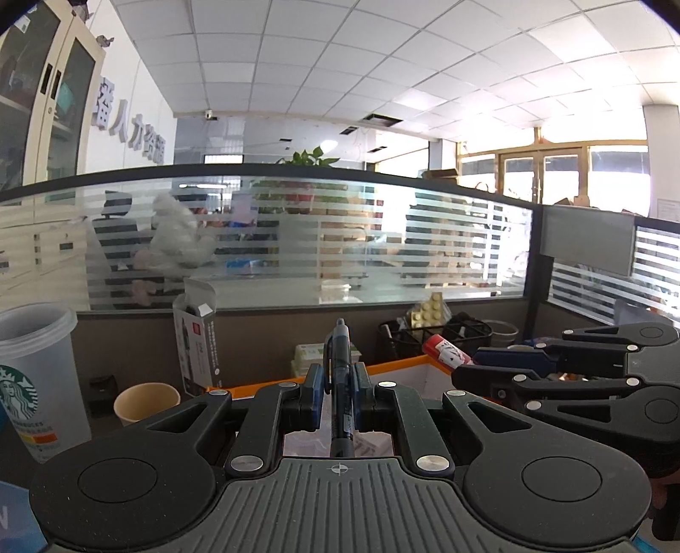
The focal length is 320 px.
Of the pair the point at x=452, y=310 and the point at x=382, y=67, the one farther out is the point at x=382, y=67.
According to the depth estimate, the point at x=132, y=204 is 0.38 m from the camera.
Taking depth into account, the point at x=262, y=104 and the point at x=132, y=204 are 4.34 m apart.
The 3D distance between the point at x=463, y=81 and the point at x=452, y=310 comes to 3.36 m.
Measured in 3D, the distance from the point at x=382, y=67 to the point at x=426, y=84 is 0.62 m.
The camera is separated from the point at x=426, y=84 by 2.97 m.
